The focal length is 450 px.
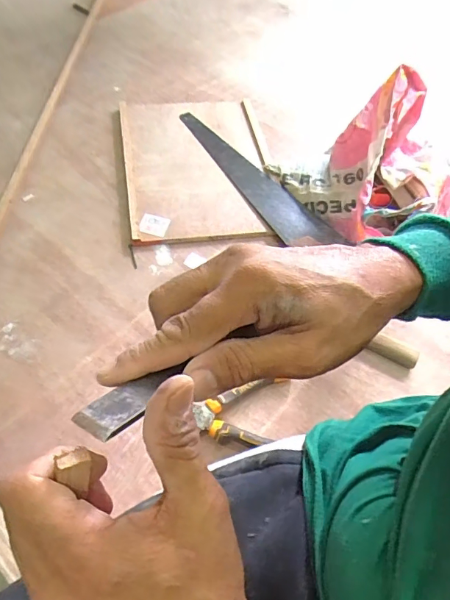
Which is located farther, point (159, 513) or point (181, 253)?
point (181, 253)

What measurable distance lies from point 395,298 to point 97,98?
0.930 metres

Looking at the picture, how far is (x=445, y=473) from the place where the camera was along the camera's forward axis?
0.271 meters

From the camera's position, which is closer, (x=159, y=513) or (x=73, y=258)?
(x=159, y=513)

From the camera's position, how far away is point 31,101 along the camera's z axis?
3.180 feet

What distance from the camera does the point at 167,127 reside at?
36.14 inches

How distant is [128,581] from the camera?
191 mm

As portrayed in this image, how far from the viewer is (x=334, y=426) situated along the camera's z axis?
0.460 metres

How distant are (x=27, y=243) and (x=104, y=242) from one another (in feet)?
0.415

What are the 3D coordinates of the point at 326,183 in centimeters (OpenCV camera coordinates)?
(18.1, -20.9, 80.4)

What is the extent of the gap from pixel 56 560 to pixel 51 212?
2.237 ft

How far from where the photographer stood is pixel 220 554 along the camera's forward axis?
215 millimetres

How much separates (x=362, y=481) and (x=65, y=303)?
1.614 feet

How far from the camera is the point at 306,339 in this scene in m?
0.234

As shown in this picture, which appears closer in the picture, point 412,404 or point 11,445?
point 412,404

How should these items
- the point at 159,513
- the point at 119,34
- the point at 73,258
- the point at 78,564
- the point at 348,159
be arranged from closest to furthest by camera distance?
the point at 78,564
the point at 159,513
the point at 73,258
the point at 348,159
the point at 119,34

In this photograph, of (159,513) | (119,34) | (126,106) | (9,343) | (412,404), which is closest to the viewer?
(159,513)

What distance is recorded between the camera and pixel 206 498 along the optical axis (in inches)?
8.22

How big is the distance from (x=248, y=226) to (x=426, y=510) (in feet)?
1.885

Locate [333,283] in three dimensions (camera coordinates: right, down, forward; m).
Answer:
(0.059, -0.009, 0.242)

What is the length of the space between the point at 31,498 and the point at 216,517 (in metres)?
0.083

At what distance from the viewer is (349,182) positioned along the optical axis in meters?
0.785

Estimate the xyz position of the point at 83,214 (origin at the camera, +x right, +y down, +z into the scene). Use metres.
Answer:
(-0.247, -0.149, 0.782)
